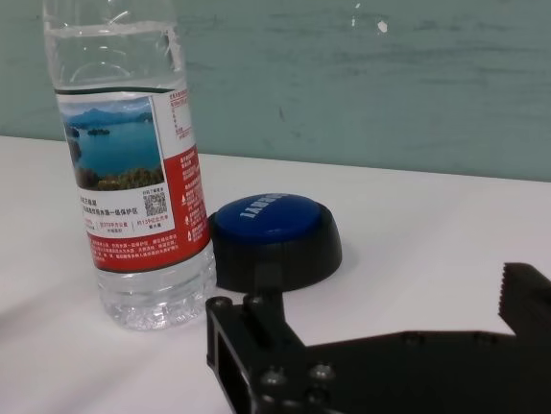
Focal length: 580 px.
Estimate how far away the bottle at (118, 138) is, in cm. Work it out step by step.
Real size ≈ 5.9 cm
Edge pixels: (68, 146), (191, 127)
Apparent size = √((191 - 68)² + (146 - 127)²) = 124 px
Distance = focal length · real size / apparent size = 580 · 5.9 / 124 = 27.6 cm
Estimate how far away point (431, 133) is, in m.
0.500
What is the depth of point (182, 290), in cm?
29.7
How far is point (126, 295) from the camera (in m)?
0.294
